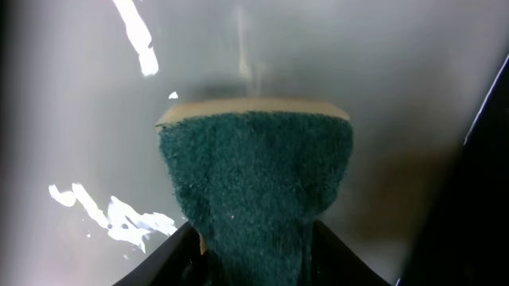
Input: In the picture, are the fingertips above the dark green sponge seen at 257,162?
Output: no
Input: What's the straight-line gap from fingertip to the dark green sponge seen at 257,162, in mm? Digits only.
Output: 37
